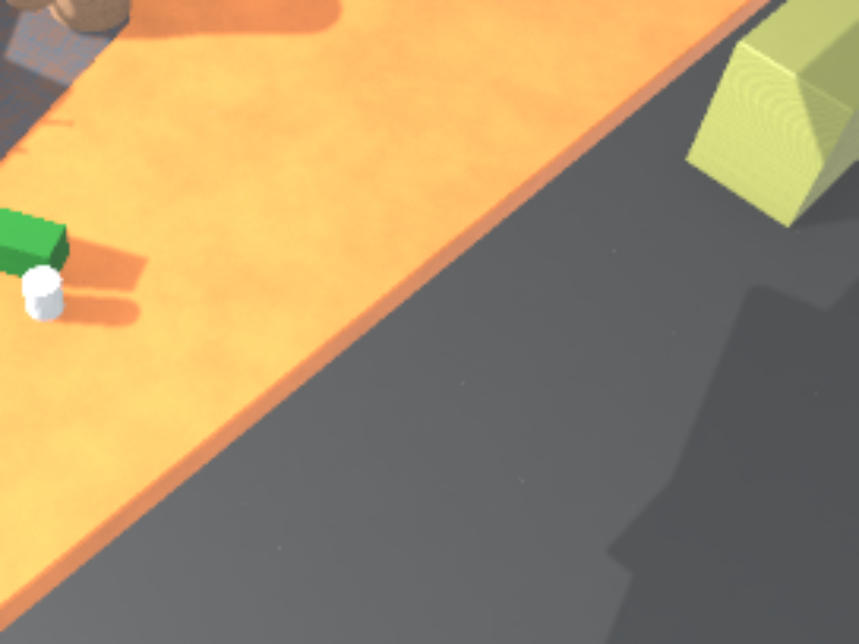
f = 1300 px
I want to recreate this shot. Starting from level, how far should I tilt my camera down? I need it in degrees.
51 degrees
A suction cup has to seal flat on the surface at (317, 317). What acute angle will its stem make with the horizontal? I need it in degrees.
90 degrees
